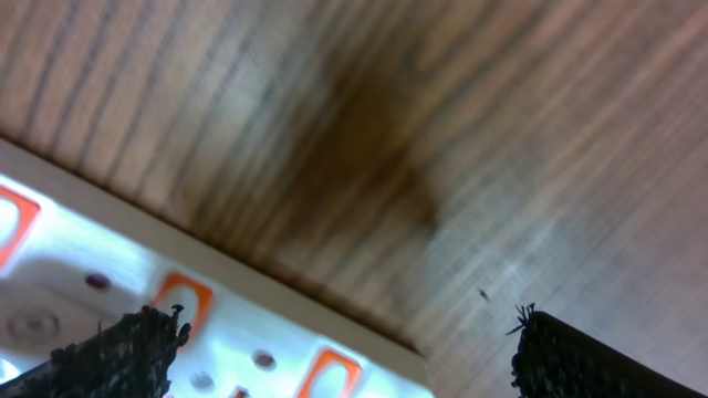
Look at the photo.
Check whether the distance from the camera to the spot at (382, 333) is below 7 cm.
Nope
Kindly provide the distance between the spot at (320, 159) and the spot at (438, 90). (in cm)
Somewhere around 4.3 cm.
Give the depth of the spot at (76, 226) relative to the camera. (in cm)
Somewhere near 10.2 cm.
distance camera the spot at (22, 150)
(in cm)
11.3 cm or so.
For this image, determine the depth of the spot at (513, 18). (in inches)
Approximately 4.1 in.
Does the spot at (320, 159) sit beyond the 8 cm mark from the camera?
Yep
